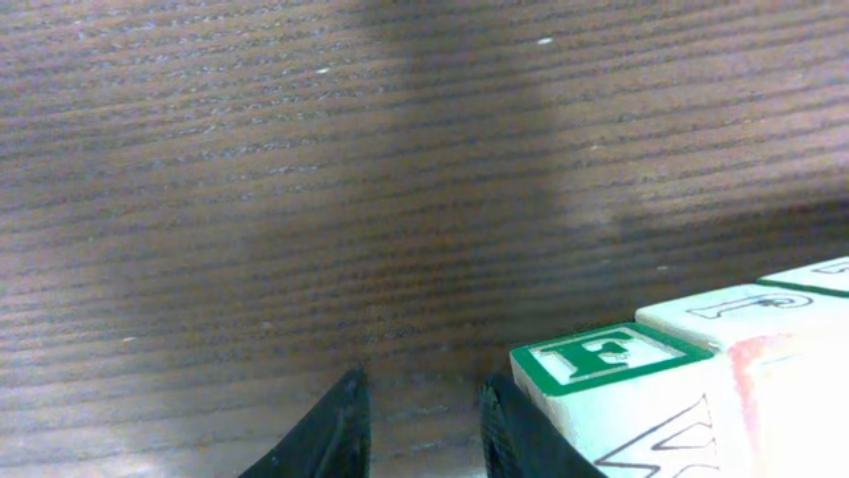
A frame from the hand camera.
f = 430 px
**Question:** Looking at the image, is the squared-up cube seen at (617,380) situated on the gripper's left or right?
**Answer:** right

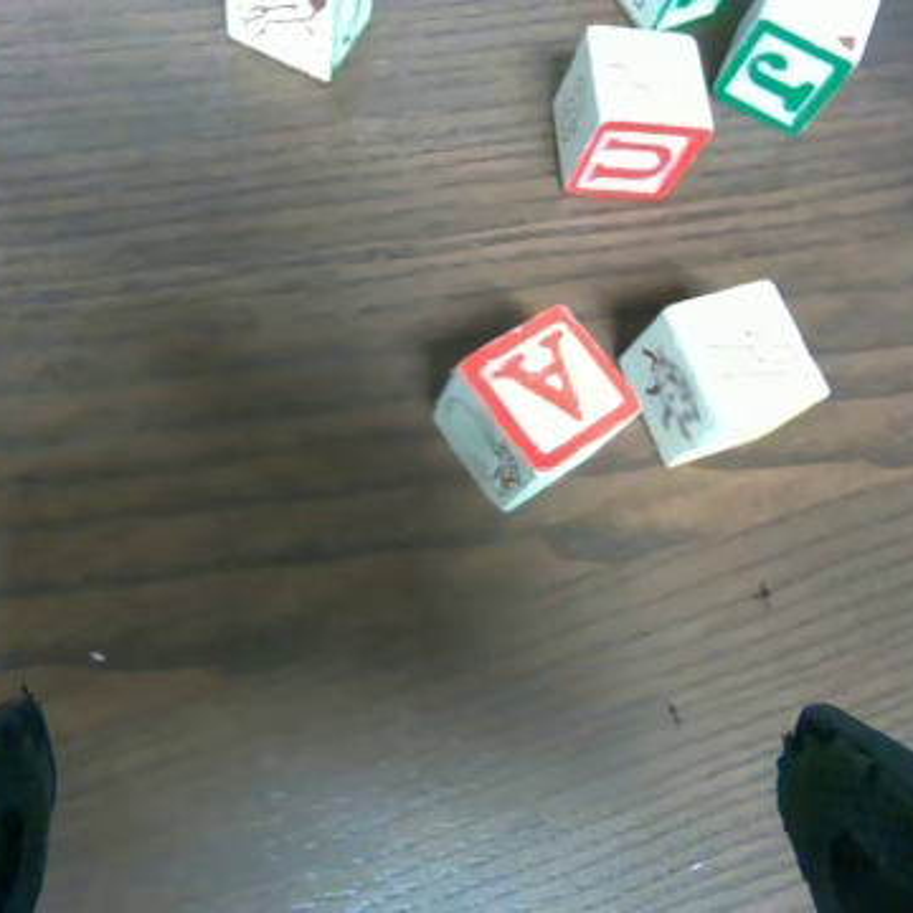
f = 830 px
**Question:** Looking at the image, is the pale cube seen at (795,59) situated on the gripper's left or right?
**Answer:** right

